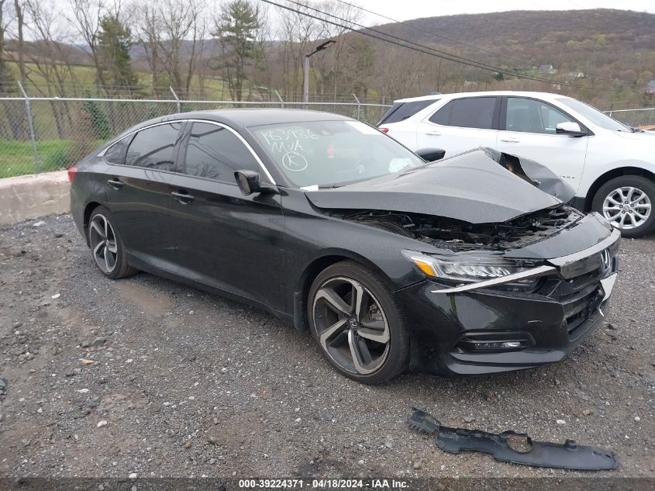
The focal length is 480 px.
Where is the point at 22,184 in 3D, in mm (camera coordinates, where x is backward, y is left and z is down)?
(-6988, 4446, -891)

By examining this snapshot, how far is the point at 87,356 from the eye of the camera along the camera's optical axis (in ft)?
11.2

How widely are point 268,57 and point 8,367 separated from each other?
33.5 meters

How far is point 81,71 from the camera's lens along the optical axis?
29.9m

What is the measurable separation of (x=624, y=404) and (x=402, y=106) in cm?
589

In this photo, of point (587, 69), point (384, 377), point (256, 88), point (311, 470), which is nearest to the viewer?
point (311, 470)

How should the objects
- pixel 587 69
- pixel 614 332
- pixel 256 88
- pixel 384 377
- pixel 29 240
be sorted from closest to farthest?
pixel 384 377
pixel 614 332
pixel 29 240
pixel 256 88
pixel 587 69

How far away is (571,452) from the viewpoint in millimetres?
2322

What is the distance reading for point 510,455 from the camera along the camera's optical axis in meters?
2.31

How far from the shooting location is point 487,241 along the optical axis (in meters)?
2.65

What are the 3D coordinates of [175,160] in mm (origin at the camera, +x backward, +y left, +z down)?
(-3898, 1234, -692)

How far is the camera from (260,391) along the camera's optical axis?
9.61ft

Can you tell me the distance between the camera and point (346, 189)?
302 cm

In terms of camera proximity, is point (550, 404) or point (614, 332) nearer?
point (550, 404)

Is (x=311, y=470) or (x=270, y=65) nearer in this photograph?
(x=311, y=470)

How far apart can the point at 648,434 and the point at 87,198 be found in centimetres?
485

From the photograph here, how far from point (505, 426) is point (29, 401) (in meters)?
2.78

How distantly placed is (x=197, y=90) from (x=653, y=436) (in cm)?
3284

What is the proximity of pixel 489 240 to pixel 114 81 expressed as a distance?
3344cm

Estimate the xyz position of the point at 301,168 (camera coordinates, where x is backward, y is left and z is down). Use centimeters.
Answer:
(-333, 18, -53)

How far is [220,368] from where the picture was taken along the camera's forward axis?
3.20m

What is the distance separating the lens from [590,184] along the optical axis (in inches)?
232

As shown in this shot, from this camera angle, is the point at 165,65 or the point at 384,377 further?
the point at 165,65
